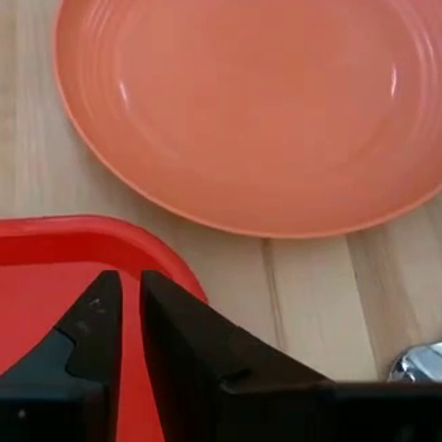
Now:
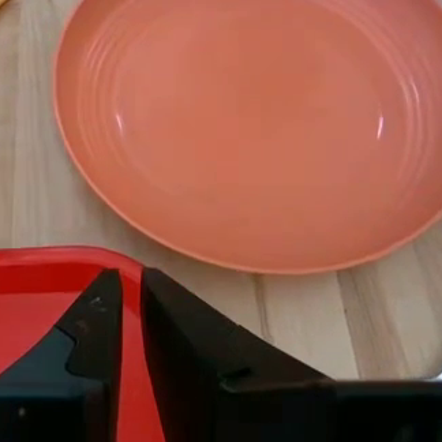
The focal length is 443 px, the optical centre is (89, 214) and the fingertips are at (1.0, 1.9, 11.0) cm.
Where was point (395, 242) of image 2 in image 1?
[407, 204]
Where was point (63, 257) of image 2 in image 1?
[67, 226]
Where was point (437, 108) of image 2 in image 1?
out of view
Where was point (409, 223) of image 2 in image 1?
[422, 184]
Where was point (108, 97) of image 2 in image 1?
[110, 64]
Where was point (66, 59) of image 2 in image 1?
[65, 25]
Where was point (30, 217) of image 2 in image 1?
[33, 187]
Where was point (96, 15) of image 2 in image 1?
out of view
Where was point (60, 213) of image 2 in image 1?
[64, 182]
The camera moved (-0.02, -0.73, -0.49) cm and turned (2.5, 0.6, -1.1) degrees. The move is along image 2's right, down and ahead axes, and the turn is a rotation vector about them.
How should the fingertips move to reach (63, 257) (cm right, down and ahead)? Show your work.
Same point in image 1: (67, 226)
Lens distortion: small
Without the rotation = (67, 226) rotated by (-2.5, -0.6, 1.1) degrees = (62, 245)
Disparity in y = 245 - 257 = -12 px
Pixels from centre = 245 - 214 = 31 px
Depth = (focal length · move down - pixels from centre · move ahead) / disparity = (443 · (-0.73) - 31 · (-0.49)) / (-12) = (-323.39 - (-15.19)) / (-12) = -308.2 / (-12) = 25.7 cm
Right of the camera = (x - centre x) · depth / focal length = (63 - 89) · 25.7 / 443 = -1.5 cm
Down from the camera = (y - centre y) · depth / focal length = (257 - 214) · 25.7 / 443 = 2.5 cm
From the fingertips = (right, down, depth) - fingertips = (-1.5, 2.5, 25.7) - (1.0, 1.9, 11.0) = (-2.5, 0.6, 14.7) cm
Between the fingers? no
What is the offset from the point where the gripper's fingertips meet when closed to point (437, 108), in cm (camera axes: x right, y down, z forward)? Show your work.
Same point in image 1: out of view, so can't triangulate
Depth by eye ≈ 26.7 cm
Right of the camera ≈ 21.3 cm
Down from the camera ≈ -6.5 cm
From the fingertips = (right, down, depth) - fingertips = (21.3, -6.5, 26.7) - (1.0, 1.9, 11.0) = (20.3, -8.4, 15.7) cm
Between the fingers? no
